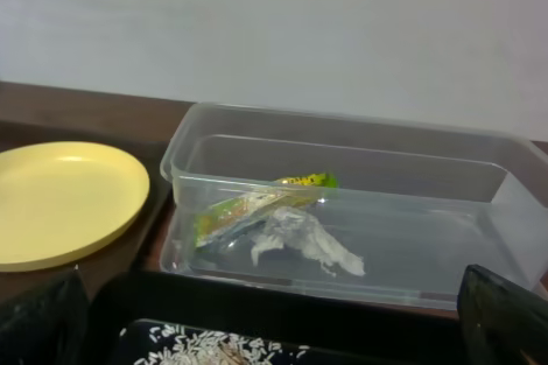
Q: Please estimate the fingertips' distance from the plate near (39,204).
A: The separation between the fingertips and the plate measures 339 mm.
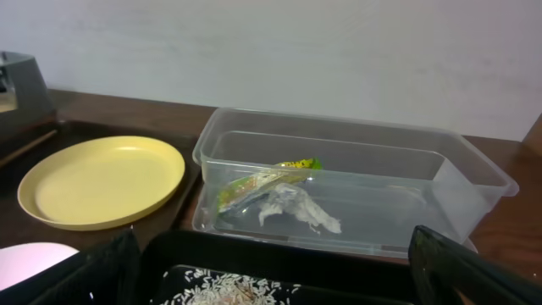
Q: Please estimate the fingertips' distance from the plate near (104,182).
A: The separation between the fingertips and the plate near (104,182) measures 339 mm.
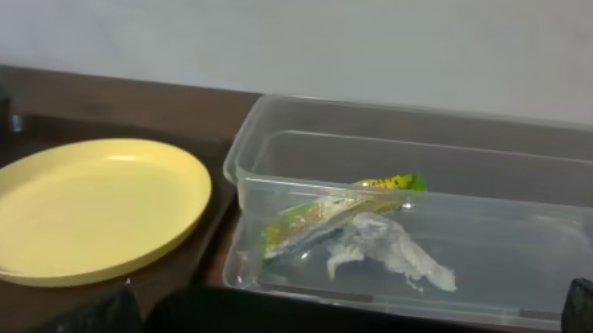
Q: Please estimate the fingertips' distance from the plate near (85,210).
A: The separation between the fingertips and the plate measures 339 mm.
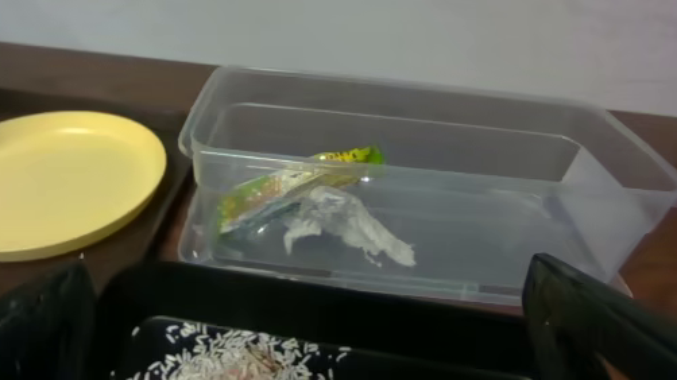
Q: Please estimate the fingertips' distance from the plate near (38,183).
A: The separation between the fingertips and the plate measures 339 mm.
